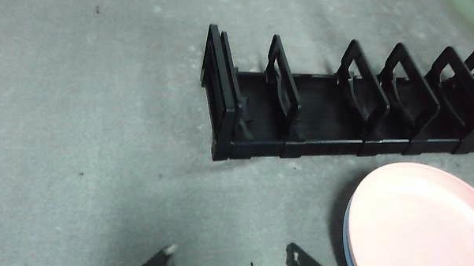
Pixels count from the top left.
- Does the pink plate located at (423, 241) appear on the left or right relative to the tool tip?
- Right
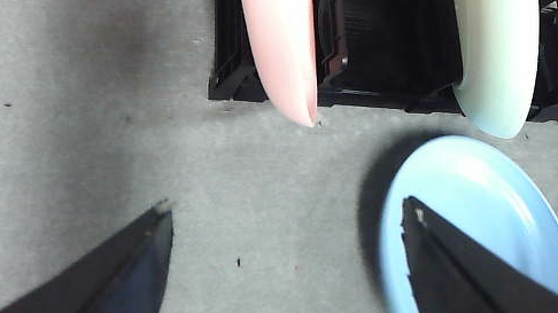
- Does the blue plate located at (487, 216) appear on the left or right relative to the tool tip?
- Right
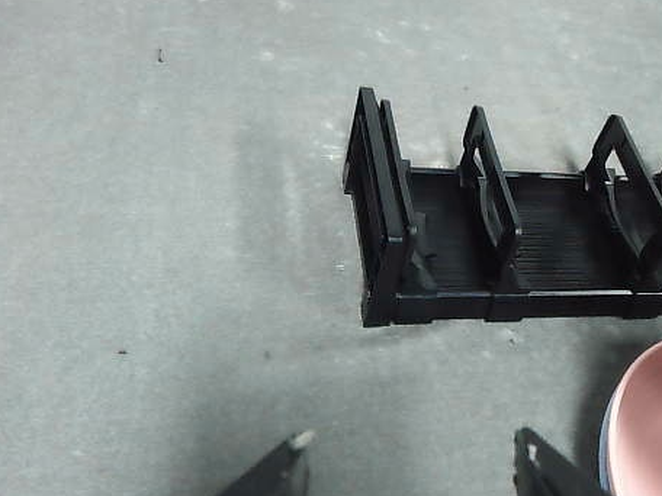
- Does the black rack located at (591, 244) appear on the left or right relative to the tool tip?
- Right
